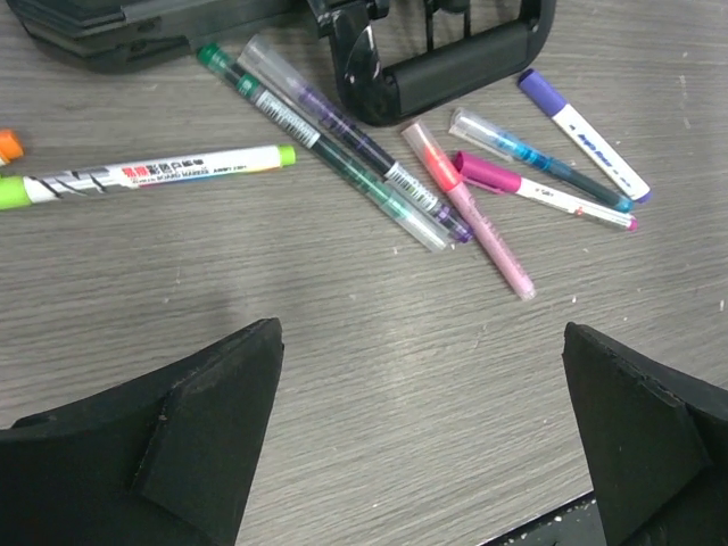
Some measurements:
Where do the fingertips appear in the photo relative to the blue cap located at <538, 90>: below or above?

below

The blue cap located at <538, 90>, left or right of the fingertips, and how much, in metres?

0.066 metres right

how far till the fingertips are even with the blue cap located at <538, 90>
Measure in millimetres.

around 186 millimetres

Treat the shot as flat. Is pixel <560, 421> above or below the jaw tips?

below

